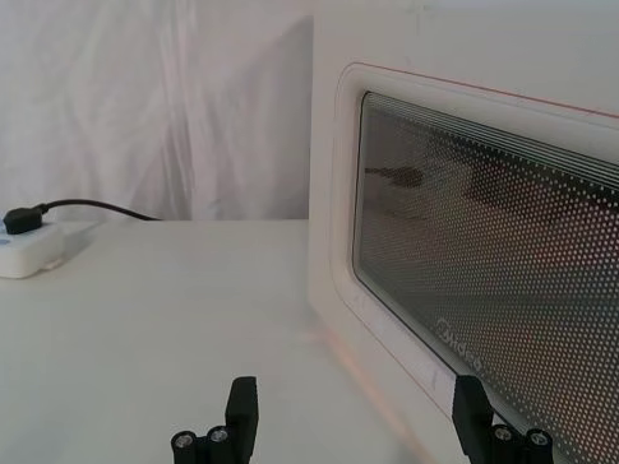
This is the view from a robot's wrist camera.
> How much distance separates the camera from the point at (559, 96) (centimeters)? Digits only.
16.9
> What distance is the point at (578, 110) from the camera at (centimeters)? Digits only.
16.3
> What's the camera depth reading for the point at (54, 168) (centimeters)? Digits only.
65.8
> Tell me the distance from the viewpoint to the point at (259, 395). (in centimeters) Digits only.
34.1
